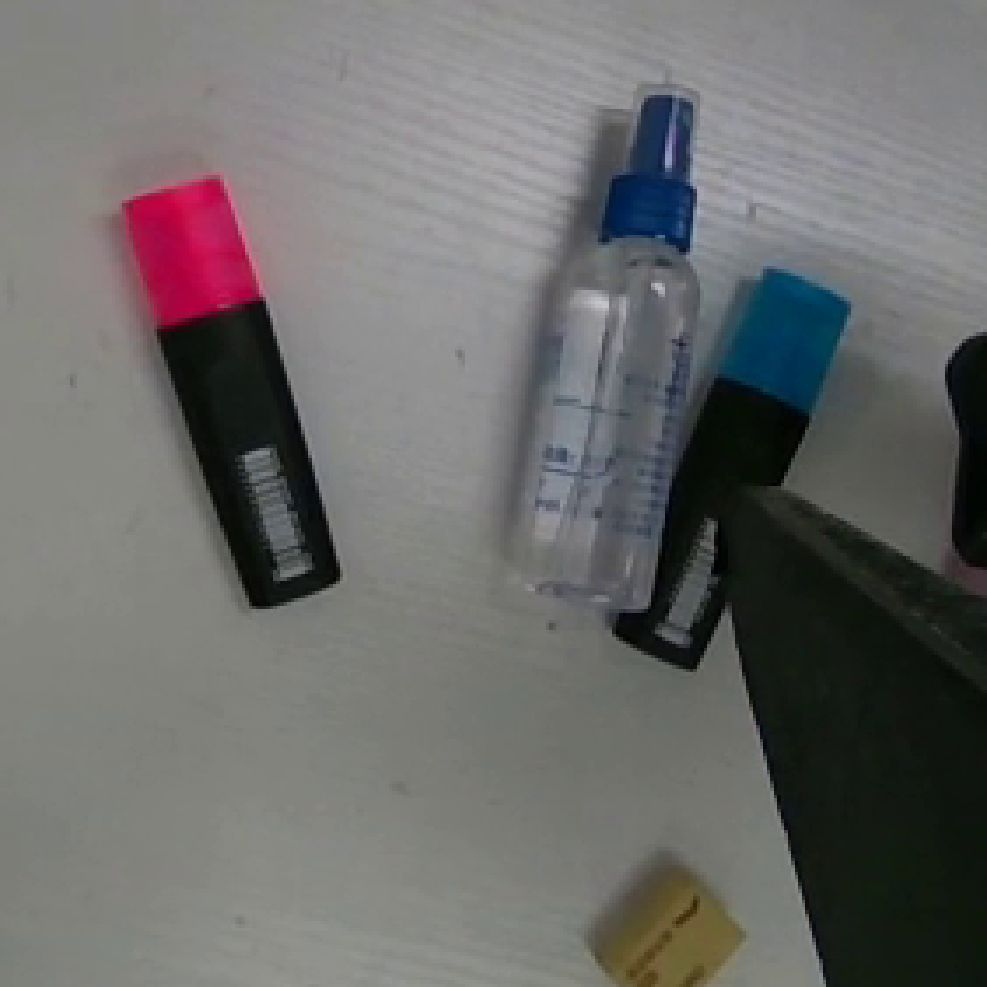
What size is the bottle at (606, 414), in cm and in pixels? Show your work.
Actual span ≈ 13.0 cm
Edges: (573, 601), (666, 88)
Apparent span = √((666 - 573)² + (601 - 88)²) = 521 px
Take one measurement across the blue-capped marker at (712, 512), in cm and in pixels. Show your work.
Actual span ≈ 10.4 cm
Edges: (651, 654), (812, 285)
Apparent span = √((812 - 651)² + (654 - 285)²) = 403 px
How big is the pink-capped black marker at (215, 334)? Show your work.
Actual span ≈ 10.3 cm
Edges: (171, 186), (294, 595)
Apparent span = √((294 - 171)² + (595 - 186)²) = 427 px
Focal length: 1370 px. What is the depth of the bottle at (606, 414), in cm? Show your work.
Depth = focal length · actual span / apparent span = 1370 · 13.0 / 521 = 34.2 cm
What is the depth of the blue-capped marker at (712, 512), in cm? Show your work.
Depth = focal length · actual span / apparent span = 1370 · 10.4 / 403 = 35.4 cm
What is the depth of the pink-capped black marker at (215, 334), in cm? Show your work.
Depth = focal length · actual span / apparent span = 1370 · 10.3 / 427 = 33.0 cm
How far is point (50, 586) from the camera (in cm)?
33.6
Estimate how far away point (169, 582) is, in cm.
34.0
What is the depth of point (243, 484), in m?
0.33
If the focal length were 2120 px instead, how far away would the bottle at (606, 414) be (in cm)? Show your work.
Depth = focal length · actual span / apparent span = 2120 · 13.0 / 521 = 52.9 cm
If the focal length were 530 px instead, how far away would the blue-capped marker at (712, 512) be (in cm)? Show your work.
Depth = focal length · actual span / apparent span = 530 · 10.4 / 403 = 13.7 cm
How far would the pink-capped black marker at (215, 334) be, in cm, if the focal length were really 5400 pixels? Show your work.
Depth = focal length · actual span / apparent span = 5400 · 10.3 / 427 = 130.3 cm
